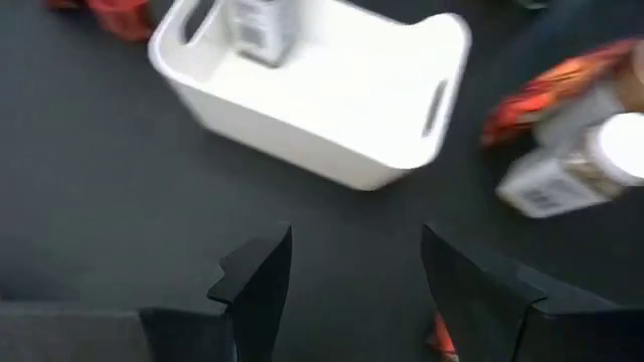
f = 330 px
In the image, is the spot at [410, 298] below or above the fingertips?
below
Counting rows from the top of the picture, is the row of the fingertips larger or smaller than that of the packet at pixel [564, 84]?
larger
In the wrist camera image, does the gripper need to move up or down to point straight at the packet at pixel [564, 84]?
up
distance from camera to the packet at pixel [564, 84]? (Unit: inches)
about 9 in
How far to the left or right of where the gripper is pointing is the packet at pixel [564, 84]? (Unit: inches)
6 in right
